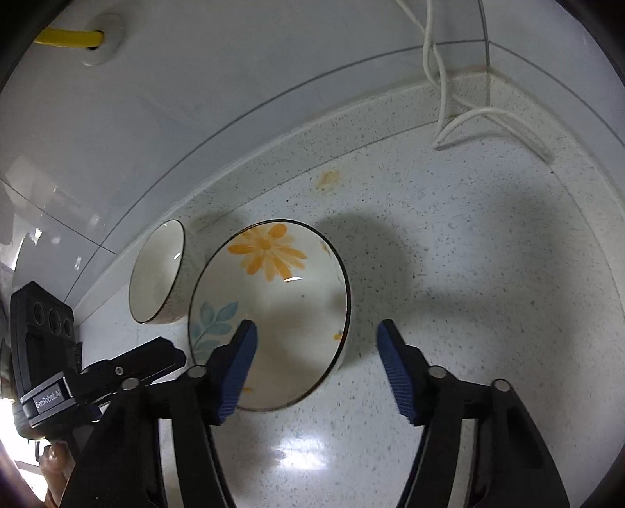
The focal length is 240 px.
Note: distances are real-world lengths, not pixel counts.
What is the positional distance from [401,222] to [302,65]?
0.18m

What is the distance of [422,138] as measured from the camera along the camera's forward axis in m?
0.22

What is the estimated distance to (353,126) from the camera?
0.763 feet

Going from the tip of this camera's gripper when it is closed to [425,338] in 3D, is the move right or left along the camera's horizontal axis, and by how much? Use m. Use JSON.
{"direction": "right", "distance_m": 0.080}

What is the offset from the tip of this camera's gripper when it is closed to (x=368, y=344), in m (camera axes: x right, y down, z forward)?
(0.040, 0.026, 0.043)

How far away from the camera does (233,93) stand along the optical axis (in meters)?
0.19

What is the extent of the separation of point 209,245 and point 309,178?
0.506 ft

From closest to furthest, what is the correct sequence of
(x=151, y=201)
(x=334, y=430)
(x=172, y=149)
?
(x=334, y=430) < (x=172, y=149) < (x=151, y=201)

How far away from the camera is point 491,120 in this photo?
0.20 metres

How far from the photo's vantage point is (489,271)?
151 mm

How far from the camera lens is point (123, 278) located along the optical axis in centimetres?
37.9

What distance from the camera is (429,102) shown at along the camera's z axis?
207mm

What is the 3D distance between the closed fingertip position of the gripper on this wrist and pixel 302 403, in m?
0.09

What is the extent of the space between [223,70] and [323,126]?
0.13 m

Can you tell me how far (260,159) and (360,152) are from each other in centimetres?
11.5

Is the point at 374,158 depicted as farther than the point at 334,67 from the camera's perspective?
Yes

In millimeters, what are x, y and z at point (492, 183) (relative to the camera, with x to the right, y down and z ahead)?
(171, -75, 173)

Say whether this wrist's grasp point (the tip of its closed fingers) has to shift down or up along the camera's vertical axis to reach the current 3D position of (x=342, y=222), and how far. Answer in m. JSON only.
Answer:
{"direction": "up", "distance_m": 0.073}

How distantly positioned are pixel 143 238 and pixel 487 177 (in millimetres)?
477

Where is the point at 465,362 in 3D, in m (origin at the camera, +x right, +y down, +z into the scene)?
(0.108, 0.071, 0.136)

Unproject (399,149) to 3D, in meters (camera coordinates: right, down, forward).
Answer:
(0.094, -0.123, 0.231)

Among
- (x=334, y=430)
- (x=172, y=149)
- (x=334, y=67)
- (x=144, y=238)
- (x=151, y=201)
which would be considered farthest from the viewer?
(x=144, y=238)

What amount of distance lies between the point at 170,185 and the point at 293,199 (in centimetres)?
17.3

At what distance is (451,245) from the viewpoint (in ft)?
0.57

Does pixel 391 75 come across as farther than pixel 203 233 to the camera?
No

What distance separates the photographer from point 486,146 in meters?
0.19

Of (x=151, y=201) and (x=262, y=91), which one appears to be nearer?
(x=262, y=91)
